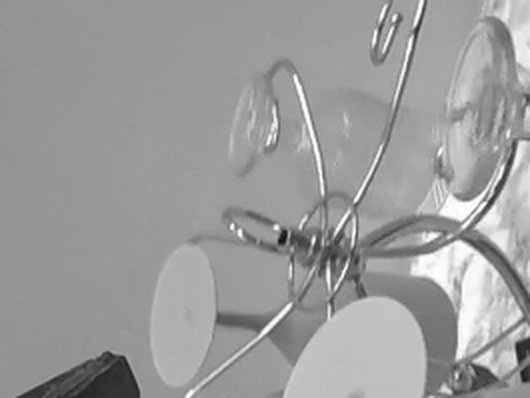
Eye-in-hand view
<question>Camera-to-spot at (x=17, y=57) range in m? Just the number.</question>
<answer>0.679</answer>
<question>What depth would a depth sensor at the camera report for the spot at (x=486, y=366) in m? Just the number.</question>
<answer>0.674</answer>
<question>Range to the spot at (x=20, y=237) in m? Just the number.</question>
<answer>0.676</answer>
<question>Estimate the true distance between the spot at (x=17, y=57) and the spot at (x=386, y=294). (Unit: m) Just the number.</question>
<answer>0.390</answer>
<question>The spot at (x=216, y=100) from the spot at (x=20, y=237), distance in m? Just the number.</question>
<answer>0.211</answer>
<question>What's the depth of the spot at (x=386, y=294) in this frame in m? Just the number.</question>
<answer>0.448</answer>
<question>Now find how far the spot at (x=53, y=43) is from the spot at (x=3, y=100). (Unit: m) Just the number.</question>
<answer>0.064</answer>
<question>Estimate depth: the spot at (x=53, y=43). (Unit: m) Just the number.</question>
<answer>0.692</answer>
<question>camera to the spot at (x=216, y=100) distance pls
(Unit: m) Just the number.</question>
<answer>0.753</answer>
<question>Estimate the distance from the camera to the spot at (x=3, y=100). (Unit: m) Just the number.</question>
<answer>0.673</answer>
